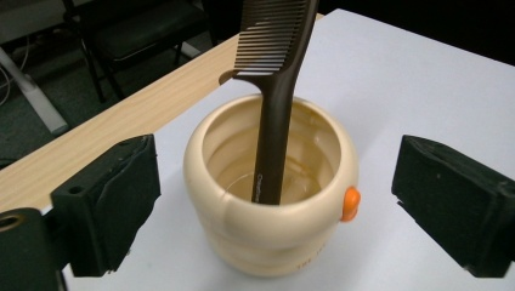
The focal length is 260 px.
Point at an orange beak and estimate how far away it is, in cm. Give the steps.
Pixel: (350, 204)
Edges: (347, 220), (354, 187)
Span in the image = √((354 − 347)² + (220 − 187)²) = 34 px
True span ≈ 1.9 cm
Depth = focal length × true span / span in the image = 260 × 1.9 / 34 = 14.5 cm
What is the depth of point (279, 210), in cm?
12.6
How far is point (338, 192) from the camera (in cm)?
13.1
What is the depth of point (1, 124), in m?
1.17
